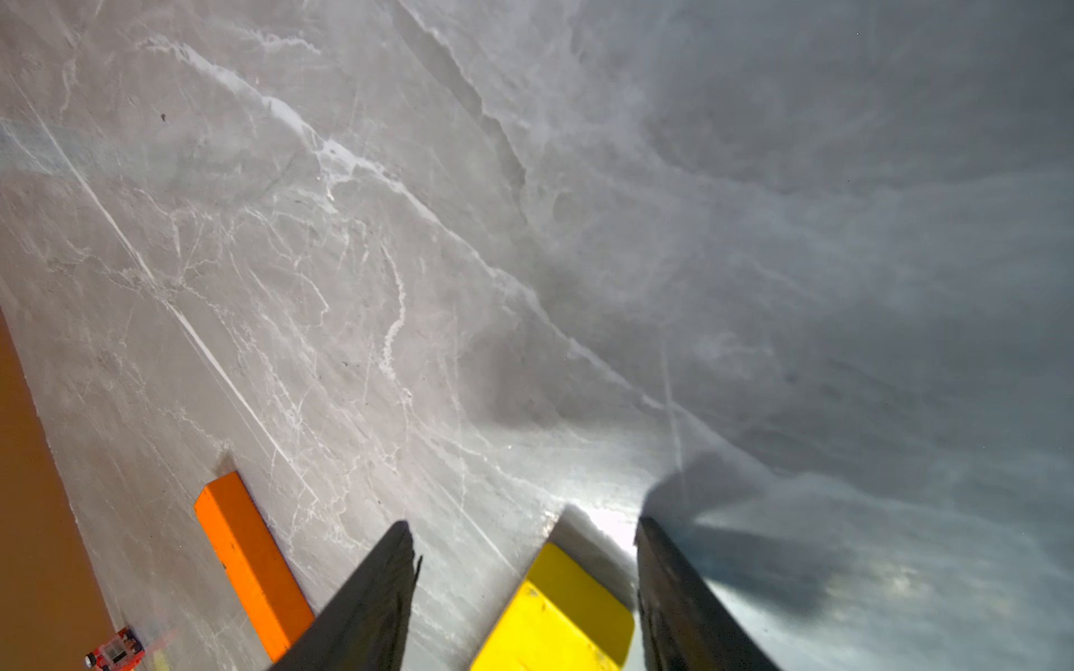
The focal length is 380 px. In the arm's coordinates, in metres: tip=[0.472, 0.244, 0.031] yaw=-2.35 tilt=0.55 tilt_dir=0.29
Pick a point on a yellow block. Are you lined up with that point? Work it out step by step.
Yellow block: pixel (564, 627)
Where the gripper would land: (553, 505)
Gap right in the image ≈ 0.010 m
Gap up in the image ≈ -0.019 m
Image right, in the arm's axes = (cos(yaw), sin(yaw)) = (cos(-2.35), sin(-2.35)) = (-0.703, -0.711)
Image up, in the arm's axes = (-sin(yaw), cos(yaw)) = (0.711, -0.703)
Move = gap right · image right + gap up · image up = 0.010 · (-0.703, -0.711) + (-0.019) · (0.711, -0.703) = (-0.021, 0.006) m
New position = tip + move = (0.472, 0.244) + (-0.021, 0.006) = (0.451, 0.250) m
Distance to move = √((-0.021)² + 0.006²) = 0.022 m
Lined up (within 0.02 m)? 0.022 ≥ 0.02, so no
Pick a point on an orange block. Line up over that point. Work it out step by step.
Orange block: pixel (263, 581)
Where the gripper would land: (553, 505)
Gap right in the image ≈ -0.148 m
Gap up in the image ≈ -0.083 m
Image right, in the arm's axes = (cos(yaw), sin(yaw)) = (cos(-2.35), sin(-2.35)) = (-0.703, -0.711)
Image up, in the arm's axes = (-sin(yaw), cos(yaw)) = (0.711, -0.703)
Move = gap right · image right + gap up · image up = -0.148 · (-0.703, -0.711) + (-0.083) · (0.711, -0.703) = (0.045, 0.164) m
New position = tip + move = (0.472, 0.244) + (0.045, 0.164) = (0.517, 0.408) m
Distance to move = √(0.045² + 0.164²) = 0.170 m
Lined up before moving (within 0.02 m)? 0.170 ≥ 0.02, so no
